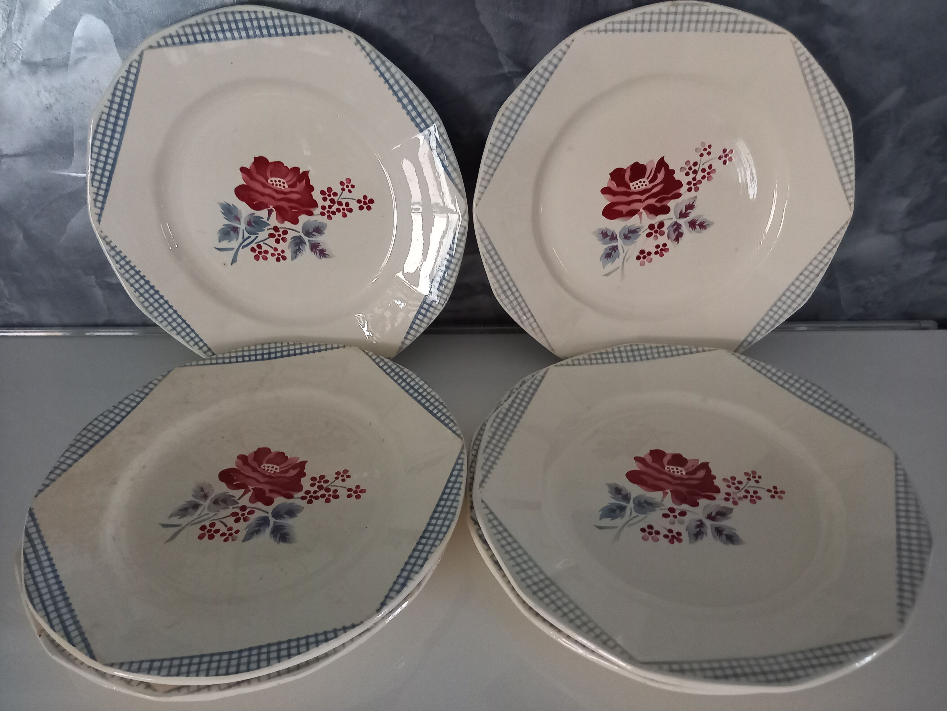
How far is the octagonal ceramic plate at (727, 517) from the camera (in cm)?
38.5
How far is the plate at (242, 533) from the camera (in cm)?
38.8
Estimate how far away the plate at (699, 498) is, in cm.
38.5
